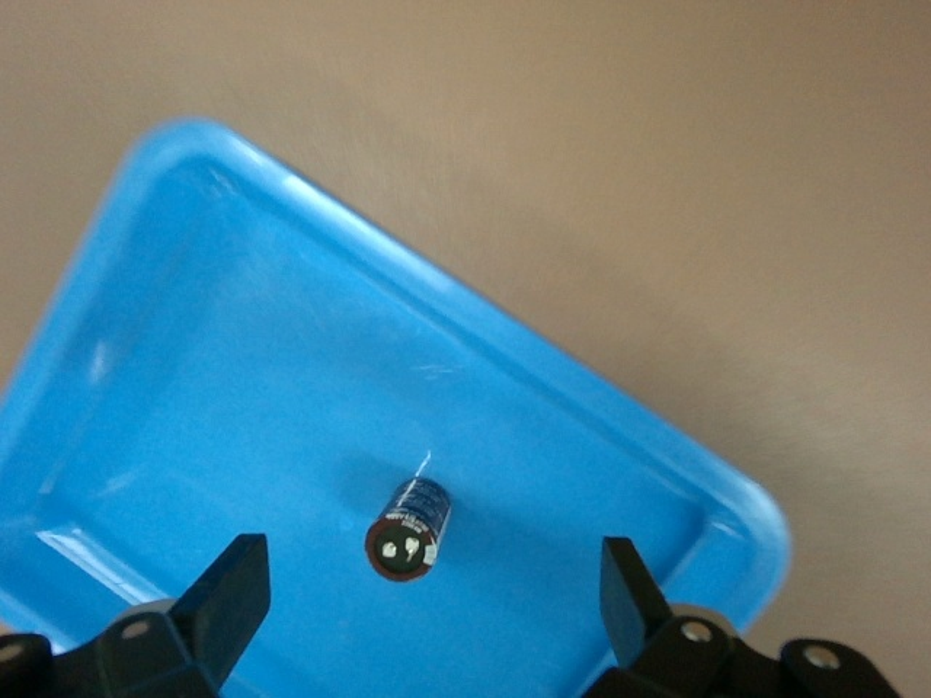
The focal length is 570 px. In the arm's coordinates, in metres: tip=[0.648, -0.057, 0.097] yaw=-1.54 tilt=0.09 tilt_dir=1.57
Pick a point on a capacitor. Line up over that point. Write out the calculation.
Capacitor: pixel (405, 534)
Going straight down, the gripper lands at: (468, 468)
Error right in the image ~ -0.021 m
Error up in the image ~ -0.013 m
Image right, in the arm's axes = (cos(yaw), sin(yaw)) = (cos(-1.54), sin(-1.54)) = (0.031, -1.000)
Image up, in the arm's axes = (-sin(yaw), cos(yaw)) = (1.000, 0.031)
Move = error right * image right + error up * image up = -0.021 * (0.031, -1.000) + (-0.013) * (1.000, 0.031) = (-0.014, 0.021) m
New position = tip + move = (0.648, -0.057) + (-0.014, 0.021) = (0.634, -0.036) m
Length of the move = sqrt((-0.014)**2 + 0.021**2) = 0.025 m
Lined up already (within 0.02 m)? 0.025 >= 0.02, so no
